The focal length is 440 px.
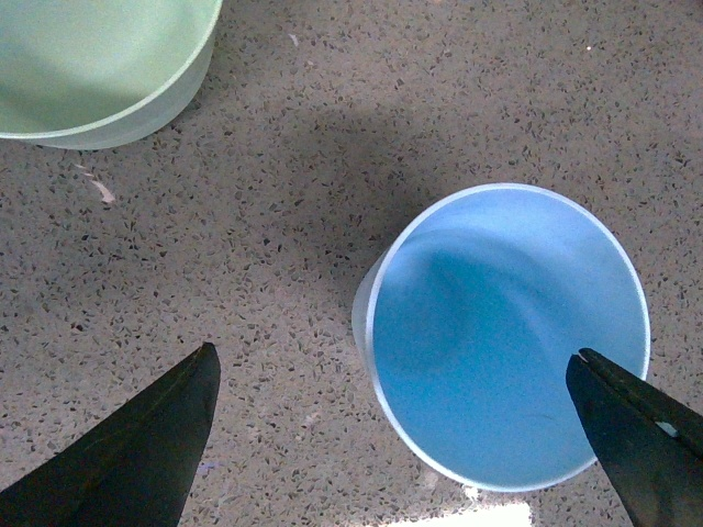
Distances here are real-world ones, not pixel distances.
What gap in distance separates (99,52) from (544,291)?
193mm

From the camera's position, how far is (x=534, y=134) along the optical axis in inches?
8.30

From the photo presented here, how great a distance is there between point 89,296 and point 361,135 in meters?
0.131

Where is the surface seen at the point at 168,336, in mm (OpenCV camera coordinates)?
(-72, 27, 173)

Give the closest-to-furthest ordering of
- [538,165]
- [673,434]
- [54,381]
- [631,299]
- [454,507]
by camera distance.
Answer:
[673,434] < [631,299] < [54,381] < [454,507] < [538,165]

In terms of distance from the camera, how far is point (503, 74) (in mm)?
212

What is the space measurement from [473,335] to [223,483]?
117 millimetres

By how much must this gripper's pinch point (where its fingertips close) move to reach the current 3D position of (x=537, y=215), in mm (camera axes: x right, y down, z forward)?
(45, -37, 23)

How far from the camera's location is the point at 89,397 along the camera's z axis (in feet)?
0.545

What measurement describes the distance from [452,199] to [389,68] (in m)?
0.120

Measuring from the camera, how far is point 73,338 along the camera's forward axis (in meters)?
0.167

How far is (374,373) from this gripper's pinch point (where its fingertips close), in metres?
0.005

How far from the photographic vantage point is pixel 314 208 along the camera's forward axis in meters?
0.189

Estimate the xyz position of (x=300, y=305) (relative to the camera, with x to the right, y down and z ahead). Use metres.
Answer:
(-0.021, 0.015, 0.184)

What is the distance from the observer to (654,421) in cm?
7.6

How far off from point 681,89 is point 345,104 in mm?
179

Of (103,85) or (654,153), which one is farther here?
(654,153)

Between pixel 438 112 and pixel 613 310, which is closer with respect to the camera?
pixel 613 310

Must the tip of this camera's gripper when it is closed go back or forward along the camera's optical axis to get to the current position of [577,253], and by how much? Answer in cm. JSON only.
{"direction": "forward", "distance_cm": 2.5}

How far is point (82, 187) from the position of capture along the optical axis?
0.173 metres

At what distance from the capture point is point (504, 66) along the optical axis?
0.212m

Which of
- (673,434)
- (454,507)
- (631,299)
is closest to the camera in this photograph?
(673,434)

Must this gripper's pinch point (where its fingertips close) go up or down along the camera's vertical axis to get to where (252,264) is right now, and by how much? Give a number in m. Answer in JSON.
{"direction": "up", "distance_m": 0.024}

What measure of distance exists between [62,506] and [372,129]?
0.576 ft

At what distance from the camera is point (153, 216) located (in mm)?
177

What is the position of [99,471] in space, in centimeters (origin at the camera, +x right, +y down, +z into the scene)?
(-3.6, 2.9, 6.3)

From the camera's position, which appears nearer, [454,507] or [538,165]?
[454,507]
